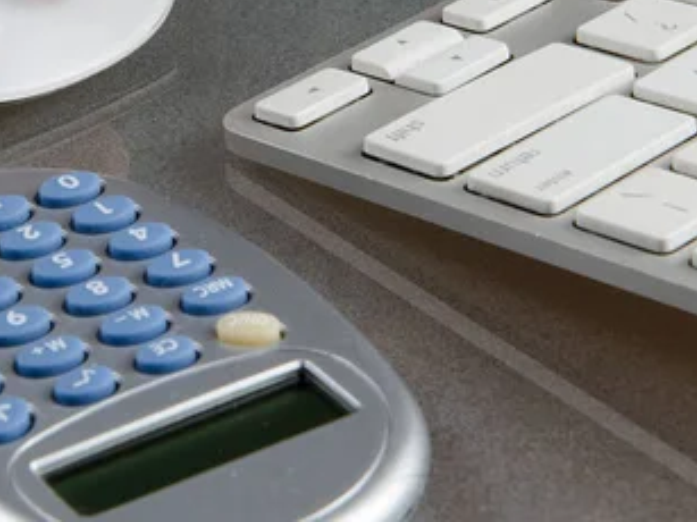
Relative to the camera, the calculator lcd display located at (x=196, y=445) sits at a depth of 42cm.
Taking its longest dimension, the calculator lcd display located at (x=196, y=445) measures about 4cm.
